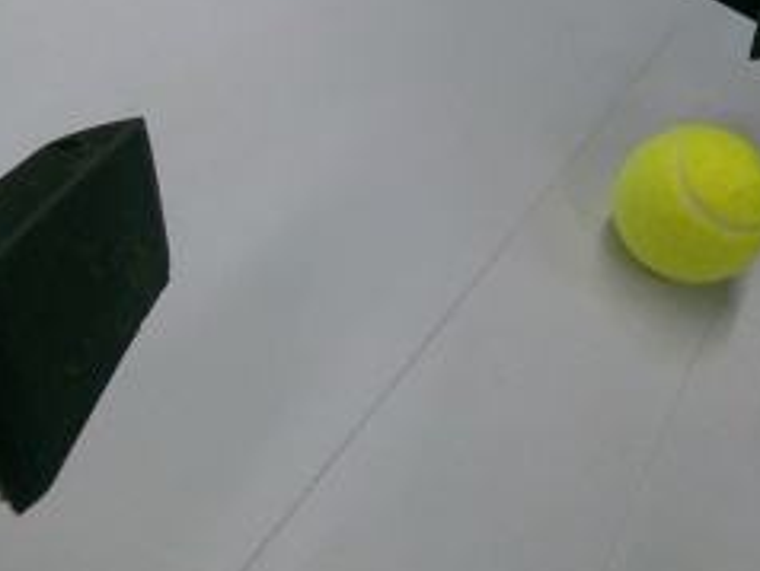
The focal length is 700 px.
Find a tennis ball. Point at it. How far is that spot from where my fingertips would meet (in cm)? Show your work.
Where the fingertips would meet: pixel (464, 180), depth ≈ 10.8 cm
Tennis ball: pixel (694, 196), depth ≈ 26.8 cm
Ahead = object depth − fingertip depth = 26.8 − 10.8 = 16.0 cm
Right of the fingertips ≈ 9.6 cm
Down from the fingertips ≈ -0.1 cm
Total distance = √(ahead² + right² + down²) = √(16.0² + 9.6² + (-0.1)²) = 18.7 cm
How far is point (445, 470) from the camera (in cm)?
23.5
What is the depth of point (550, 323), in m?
0.283
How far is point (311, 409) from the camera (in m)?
0.237
